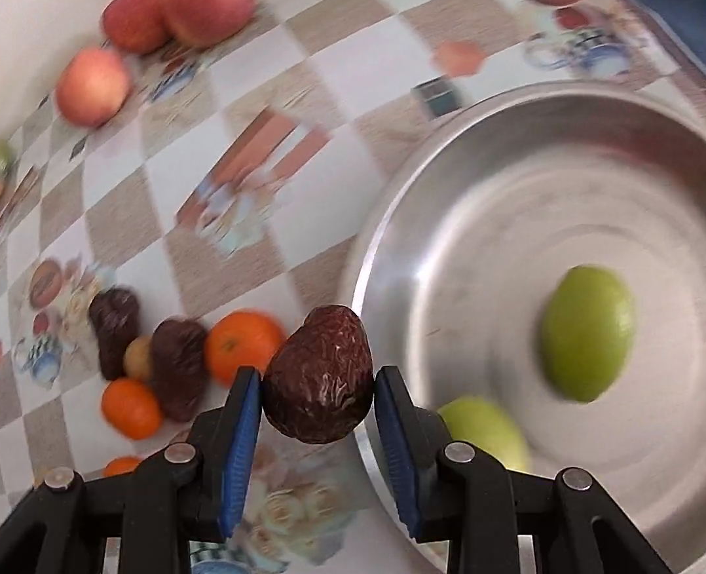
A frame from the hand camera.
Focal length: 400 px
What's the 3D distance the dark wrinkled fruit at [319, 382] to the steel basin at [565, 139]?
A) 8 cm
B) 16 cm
B
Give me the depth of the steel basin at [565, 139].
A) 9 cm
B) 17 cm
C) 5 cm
B
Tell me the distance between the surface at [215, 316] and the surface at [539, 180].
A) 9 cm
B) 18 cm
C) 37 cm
B
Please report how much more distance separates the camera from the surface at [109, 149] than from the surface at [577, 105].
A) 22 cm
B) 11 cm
B
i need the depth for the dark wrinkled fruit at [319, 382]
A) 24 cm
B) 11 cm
B
